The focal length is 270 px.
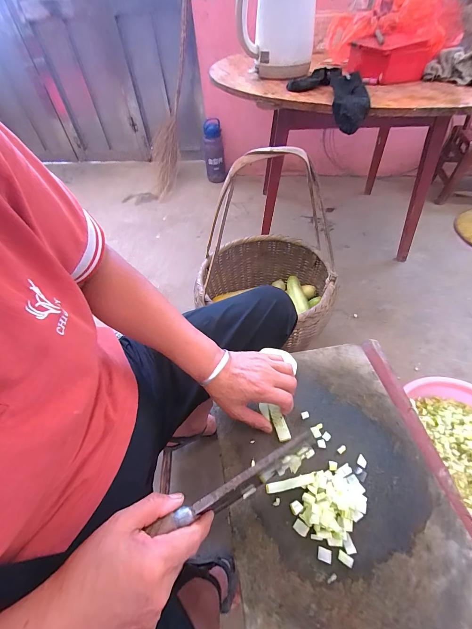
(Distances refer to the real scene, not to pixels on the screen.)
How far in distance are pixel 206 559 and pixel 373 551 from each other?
1.333 feet

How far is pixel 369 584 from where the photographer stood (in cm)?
30.0

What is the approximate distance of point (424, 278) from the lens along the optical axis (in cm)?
114.9

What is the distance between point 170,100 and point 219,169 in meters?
0.44

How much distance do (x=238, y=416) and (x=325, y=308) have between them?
409mm

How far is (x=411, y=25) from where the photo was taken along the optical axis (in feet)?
2.37

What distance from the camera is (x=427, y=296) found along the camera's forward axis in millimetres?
1084

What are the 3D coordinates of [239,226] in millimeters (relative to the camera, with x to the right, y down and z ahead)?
(20, -494, 1531)

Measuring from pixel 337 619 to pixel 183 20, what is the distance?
6.522 feet

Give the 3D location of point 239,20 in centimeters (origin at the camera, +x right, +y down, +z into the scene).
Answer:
(0.8, -79.8, 73.6)

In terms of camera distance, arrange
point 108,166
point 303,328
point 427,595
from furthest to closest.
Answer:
point 108,166 → point 303,328 → point 427,595

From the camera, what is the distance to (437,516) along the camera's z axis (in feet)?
1.10

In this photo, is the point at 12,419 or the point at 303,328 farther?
the point at 303,328

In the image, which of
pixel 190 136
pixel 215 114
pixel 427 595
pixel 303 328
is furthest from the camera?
pixel 190 136

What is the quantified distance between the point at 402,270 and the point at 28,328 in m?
1.32

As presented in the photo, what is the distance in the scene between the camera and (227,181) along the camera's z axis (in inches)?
21.78

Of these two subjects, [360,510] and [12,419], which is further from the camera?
[360,510]

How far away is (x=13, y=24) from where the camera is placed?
1466 mm

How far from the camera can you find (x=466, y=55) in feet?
2.31

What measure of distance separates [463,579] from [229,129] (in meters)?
1.77

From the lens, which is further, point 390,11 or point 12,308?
point 390,11

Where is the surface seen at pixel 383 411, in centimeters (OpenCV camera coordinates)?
(22.8, 15.0, 42.2)

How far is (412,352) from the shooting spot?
0.92m
